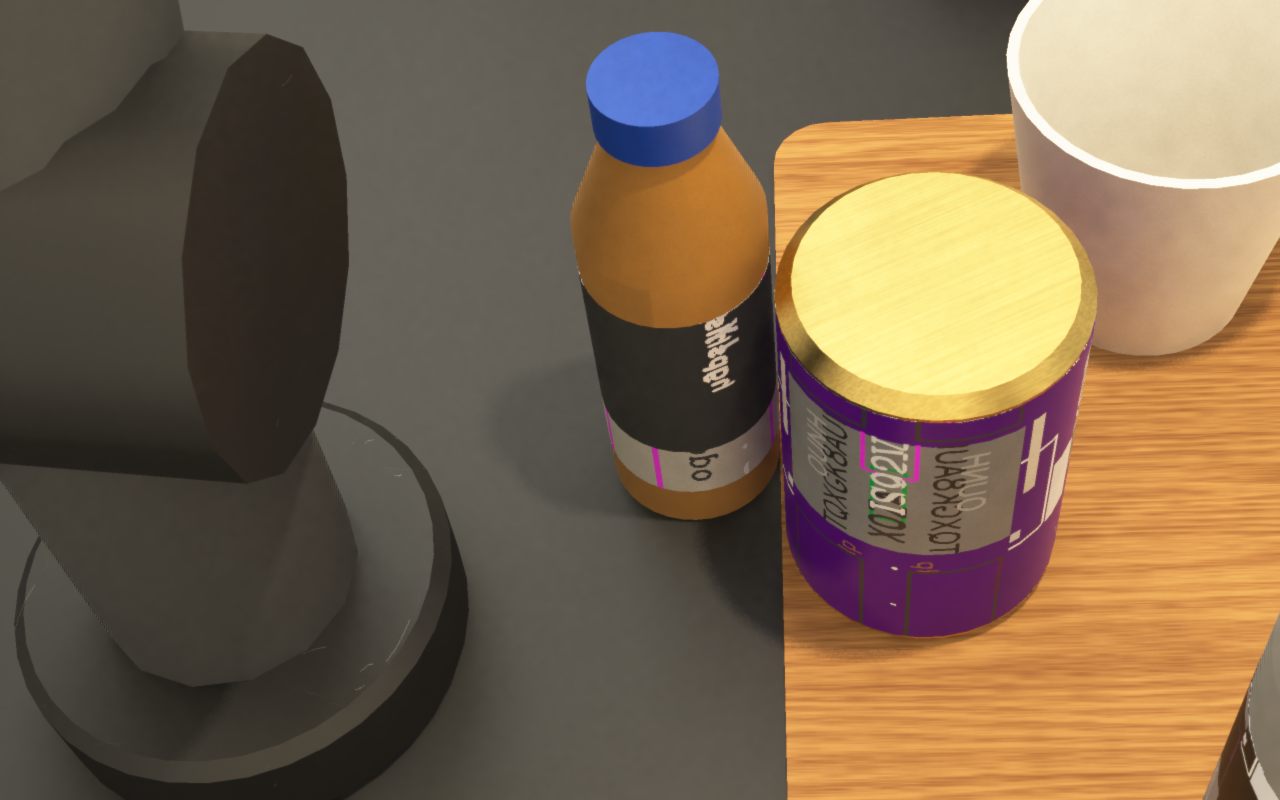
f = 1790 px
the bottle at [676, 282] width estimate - 4.7 cm.
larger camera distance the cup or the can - The cup.
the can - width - 7.1 cm.
